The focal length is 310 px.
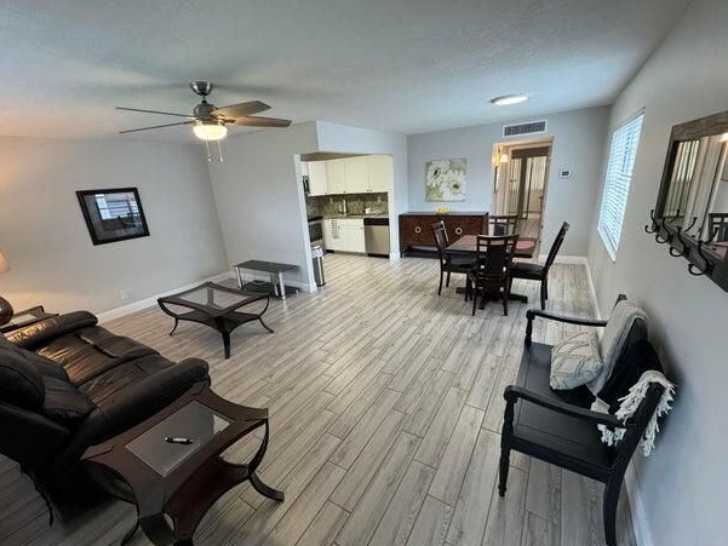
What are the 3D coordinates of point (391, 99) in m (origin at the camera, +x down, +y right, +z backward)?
(-1.74, 0.27, -3.14)

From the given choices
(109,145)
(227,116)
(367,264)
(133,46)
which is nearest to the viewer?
(133,46)

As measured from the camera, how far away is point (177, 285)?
193 inches

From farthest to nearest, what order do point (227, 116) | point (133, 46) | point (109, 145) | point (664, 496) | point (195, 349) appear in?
point (109, 145)
point (195, 349)
point (227, 116)
point (133, 46)
point (664, 496)

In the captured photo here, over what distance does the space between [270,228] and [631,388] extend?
14.9ft

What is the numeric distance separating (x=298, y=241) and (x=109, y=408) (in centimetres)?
335

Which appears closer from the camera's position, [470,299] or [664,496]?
[664,496]

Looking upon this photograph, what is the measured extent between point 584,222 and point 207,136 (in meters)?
5.47

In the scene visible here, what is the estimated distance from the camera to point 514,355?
2.80 meters

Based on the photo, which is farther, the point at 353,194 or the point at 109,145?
the point at 353,194

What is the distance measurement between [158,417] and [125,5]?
5.96 feet

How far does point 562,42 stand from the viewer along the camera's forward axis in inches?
79.7

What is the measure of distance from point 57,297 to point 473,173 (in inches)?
256

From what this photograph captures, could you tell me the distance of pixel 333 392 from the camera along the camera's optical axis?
2.45m

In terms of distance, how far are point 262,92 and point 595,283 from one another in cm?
431

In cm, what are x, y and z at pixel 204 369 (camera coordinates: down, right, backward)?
(58, -96, -180)

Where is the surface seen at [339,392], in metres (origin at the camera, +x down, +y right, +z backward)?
(0.97, -0.20, -2.45)

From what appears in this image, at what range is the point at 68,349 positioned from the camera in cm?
232

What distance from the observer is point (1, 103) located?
223 cm

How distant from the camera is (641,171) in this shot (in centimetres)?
237

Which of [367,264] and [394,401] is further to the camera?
[367,264]

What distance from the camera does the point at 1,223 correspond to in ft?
10.6

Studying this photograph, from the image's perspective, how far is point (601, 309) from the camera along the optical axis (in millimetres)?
3287
